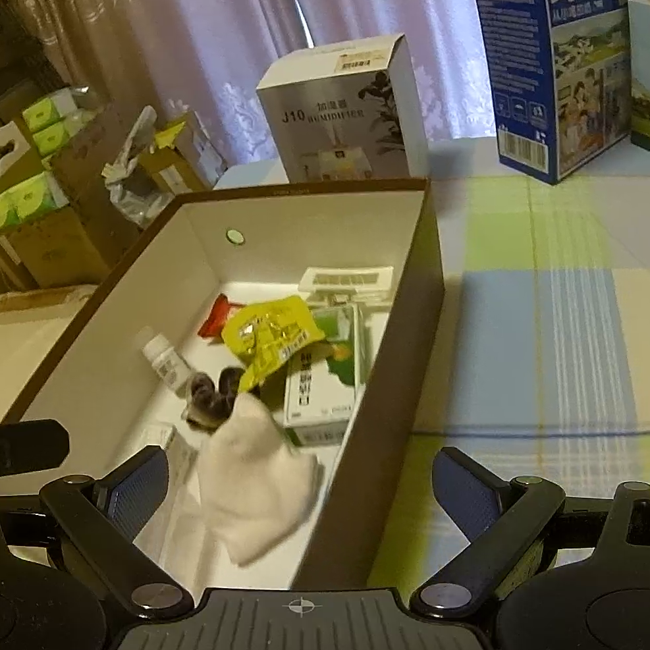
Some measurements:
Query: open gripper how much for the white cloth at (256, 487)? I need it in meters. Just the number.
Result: 0.083
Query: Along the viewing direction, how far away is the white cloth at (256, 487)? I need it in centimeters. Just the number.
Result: 30.8
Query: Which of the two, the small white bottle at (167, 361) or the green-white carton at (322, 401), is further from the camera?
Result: small white bottle
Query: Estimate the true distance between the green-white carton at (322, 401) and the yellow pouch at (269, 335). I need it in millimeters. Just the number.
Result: 80
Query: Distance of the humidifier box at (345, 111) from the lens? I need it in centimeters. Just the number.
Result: 42.1
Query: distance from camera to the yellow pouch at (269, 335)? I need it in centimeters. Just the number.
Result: 39.4
